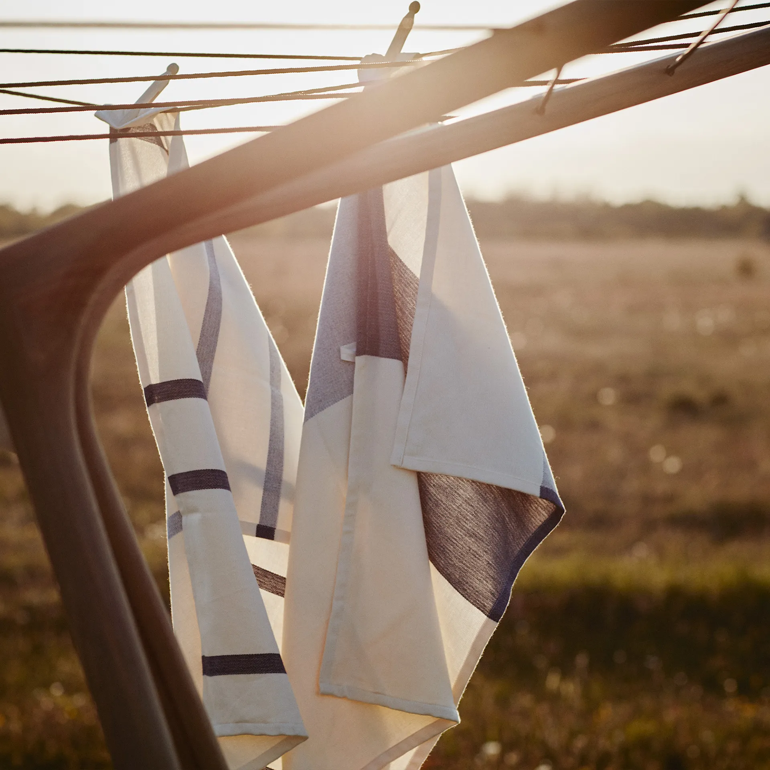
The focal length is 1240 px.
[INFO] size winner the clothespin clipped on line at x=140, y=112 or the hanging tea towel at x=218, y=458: the hanging tea towel
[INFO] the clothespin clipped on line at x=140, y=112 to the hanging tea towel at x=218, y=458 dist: 1.2 feet
